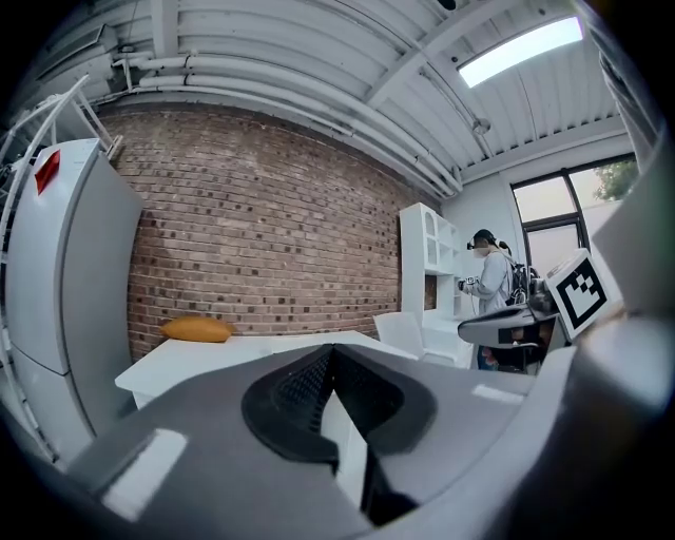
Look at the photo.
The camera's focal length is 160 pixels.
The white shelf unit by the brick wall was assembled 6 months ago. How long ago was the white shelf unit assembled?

6 months ago

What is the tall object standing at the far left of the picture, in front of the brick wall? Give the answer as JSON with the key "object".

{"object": "refrigerator"}

Between the spot at column 386, row 170 and the spot at column 306, row 217, which is at greater depth?

the spot at column 386, row 170

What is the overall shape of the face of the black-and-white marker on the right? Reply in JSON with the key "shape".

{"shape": "square"}

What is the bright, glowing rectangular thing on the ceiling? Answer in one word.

Light

